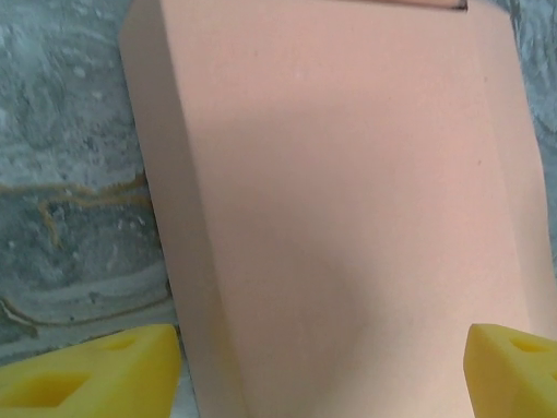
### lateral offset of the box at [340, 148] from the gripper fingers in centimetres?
right: 0.4

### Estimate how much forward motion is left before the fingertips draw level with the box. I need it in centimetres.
3.0

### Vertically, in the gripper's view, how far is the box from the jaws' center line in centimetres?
up: 3.5

